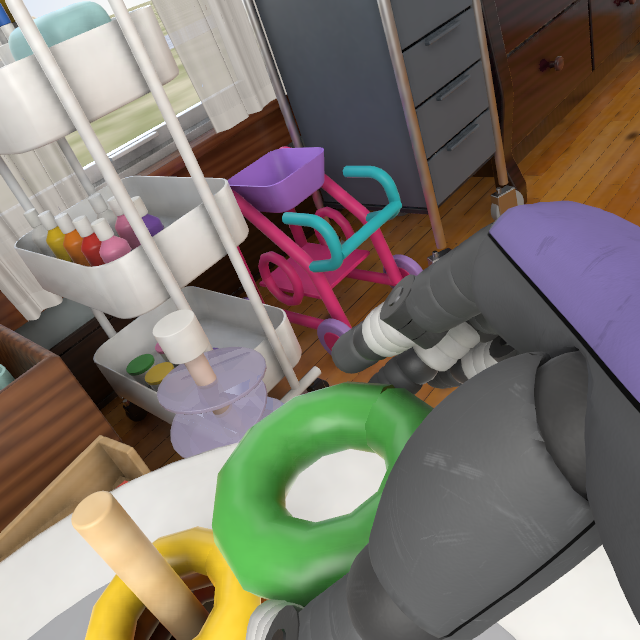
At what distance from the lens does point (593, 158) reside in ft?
5.304

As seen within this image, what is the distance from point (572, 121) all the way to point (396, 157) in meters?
0.952

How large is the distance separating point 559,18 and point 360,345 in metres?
1.694

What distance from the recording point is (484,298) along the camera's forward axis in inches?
4.42

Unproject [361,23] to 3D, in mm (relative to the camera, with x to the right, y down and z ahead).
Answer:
(77, -549, 1078)

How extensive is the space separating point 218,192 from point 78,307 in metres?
0.610

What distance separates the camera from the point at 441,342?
0.180 metres

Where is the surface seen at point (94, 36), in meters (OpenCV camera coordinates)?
(-0.283, -0.356, 0.732)

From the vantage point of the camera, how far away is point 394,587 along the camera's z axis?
0.092 meters

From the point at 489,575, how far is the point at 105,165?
77.2 cm

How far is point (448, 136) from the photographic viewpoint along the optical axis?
1.218 m

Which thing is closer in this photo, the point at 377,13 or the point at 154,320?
the point at 377,13

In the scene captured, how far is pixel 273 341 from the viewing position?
3.364ft

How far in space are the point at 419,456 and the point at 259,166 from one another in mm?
1244

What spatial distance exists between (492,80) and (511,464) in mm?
1375

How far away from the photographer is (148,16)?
2.563ft

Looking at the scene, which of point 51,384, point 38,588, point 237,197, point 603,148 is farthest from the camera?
point 603,148

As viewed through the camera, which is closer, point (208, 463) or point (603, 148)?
point (208, 463)

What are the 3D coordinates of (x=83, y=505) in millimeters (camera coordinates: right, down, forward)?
(-95, 74, 234)

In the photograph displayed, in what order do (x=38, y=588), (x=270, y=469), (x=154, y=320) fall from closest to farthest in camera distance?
1. (x=270, y=469)
2. (x=38, y=588)
3. (x=154, y=320)

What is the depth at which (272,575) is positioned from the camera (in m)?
0.142

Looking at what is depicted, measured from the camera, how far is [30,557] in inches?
16.79
